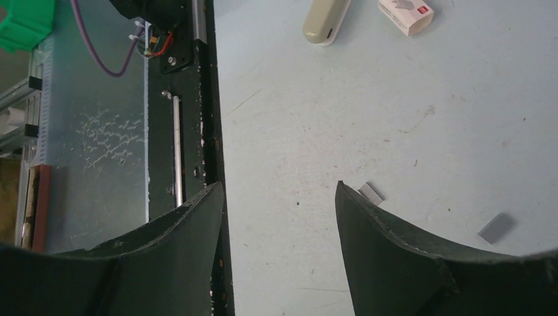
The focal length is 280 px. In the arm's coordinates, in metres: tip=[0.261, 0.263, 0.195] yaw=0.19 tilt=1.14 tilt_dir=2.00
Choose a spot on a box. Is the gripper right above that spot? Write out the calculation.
Box: at (409, 13)
Where the gripper would land: (354, 201)
Offset right in the picture ≈ 0.071 m
Offset up in the picture ≈ 0.190 m
Picture right, in the arm's axes = (cos(yaw), sin(yaw)) = (cos(0.19), sin(0.19)) = (0.982, 0.189)
Picture up, in the arm's axes = (-sin(yaw), cos(yaw)) = (-0.189, 0.982)
Move = offset right * picture right + offset up * picture up = 0.071 * (0.982, 0.189) + 0.190 * (-0.189, 0.982) = (0.034, 0.200) m
New position = tip + move = (0.261, 0.263) + (0.034, 0.200) = (0.295, 0.463) m
Distance to move = sqrt(0.034^2 + 0.200^2) = 0.203 m
Lined up (within 0.02 m)? 0.203 >= 0.02, so no
